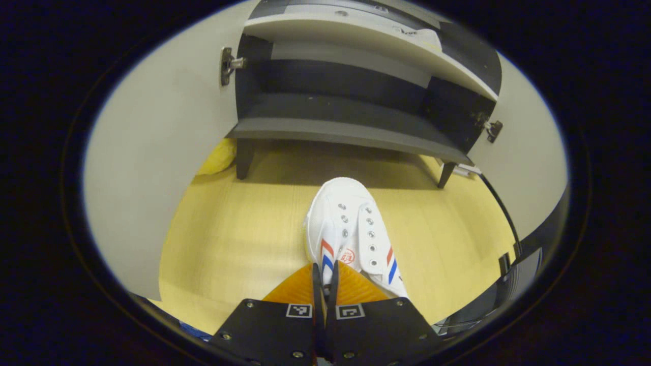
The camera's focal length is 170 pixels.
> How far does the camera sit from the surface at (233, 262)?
About 20.1cm
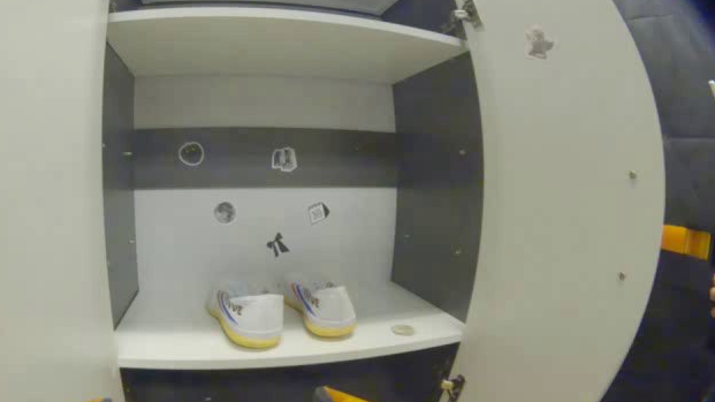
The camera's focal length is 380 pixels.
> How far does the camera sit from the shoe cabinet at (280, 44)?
About 53.9cm
